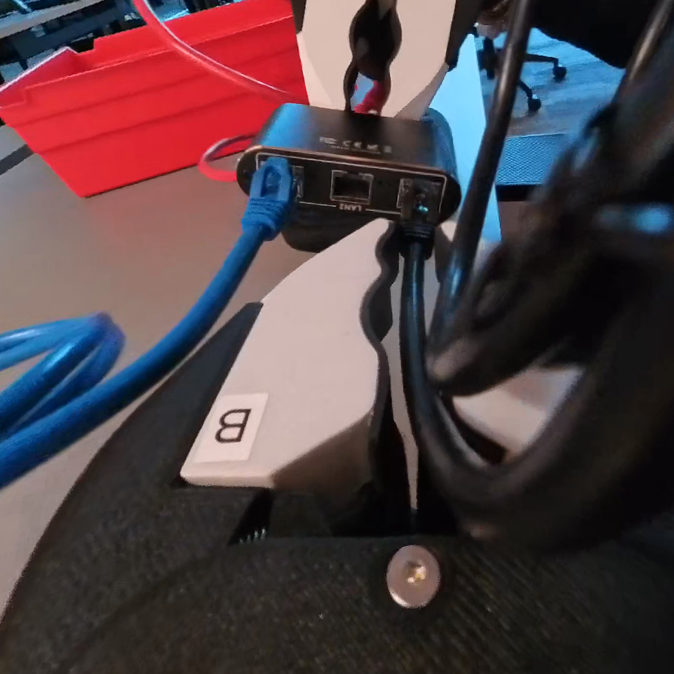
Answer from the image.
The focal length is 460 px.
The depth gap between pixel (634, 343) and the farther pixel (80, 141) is 0.392 metres.
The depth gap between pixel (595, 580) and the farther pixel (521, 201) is 0.288 metres.
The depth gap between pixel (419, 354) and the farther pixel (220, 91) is 0.307 metres.
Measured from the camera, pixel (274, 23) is 0.367 metres away.
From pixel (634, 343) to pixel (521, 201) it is 0.346 metres.
